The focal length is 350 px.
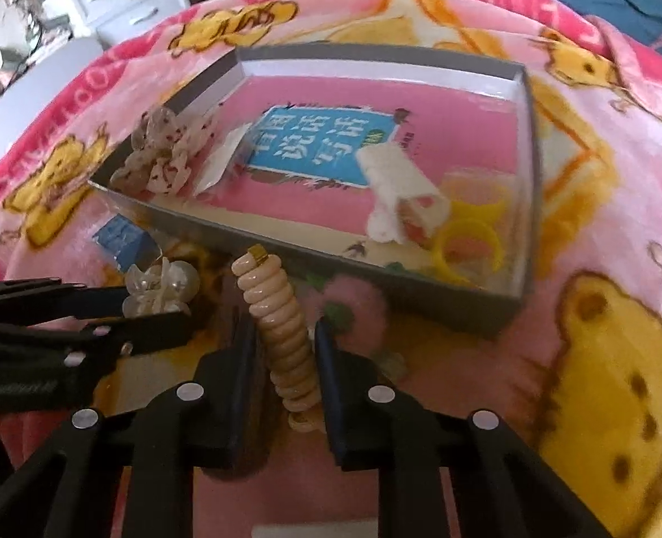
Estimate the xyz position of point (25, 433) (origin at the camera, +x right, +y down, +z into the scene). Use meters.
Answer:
(-0.198, 0.119, 0.145)

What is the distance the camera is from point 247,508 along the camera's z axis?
12.4 centimetres

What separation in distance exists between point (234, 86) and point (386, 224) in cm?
26.7

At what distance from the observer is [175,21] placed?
482 millimetres

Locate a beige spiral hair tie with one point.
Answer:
(282, 339)

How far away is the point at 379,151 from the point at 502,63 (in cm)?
16.8

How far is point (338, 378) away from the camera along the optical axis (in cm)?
8.5

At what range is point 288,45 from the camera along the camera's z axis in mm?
302

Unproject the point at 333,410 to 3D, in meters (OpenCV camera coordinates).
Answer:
(0.001, 0.033, 0.077)

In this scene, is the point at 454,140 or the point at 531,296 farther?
the point at 454,140

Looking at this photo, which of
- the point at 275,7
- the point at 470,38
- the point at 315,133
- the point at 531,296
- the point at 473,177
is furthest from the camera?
the point at 275,7

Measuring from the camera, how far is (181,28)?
46.5 centimetres

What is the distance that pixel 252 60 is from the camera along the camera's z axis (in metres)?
0.330

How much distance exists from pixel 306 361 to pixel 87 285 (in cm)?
19.1

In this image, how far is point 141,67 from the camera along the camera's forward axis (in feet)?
1.389

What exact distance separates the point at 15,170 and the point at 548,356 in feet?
2.136

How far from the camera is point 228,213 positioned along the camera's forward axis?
0.226 meters

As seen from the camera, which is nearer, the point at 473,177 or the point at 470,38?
the point at 473,177
